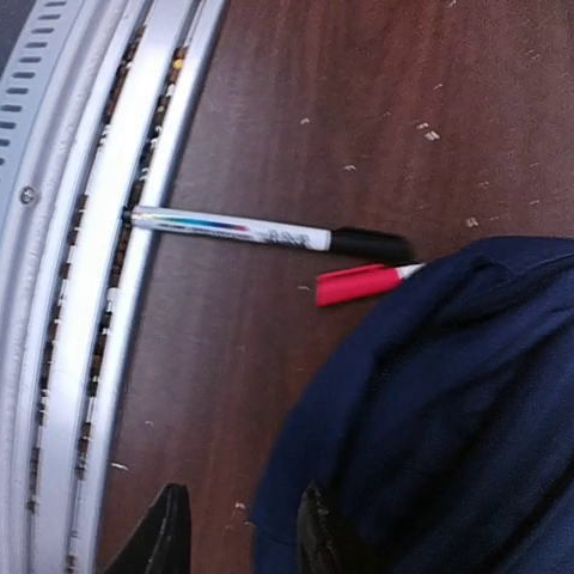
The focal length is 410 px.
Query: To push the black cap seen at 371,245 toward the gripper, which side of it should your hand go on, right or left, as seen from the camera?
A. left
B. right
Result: B
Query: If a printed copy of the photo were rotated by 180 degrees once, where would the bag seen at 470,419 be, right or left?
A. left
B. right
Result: A
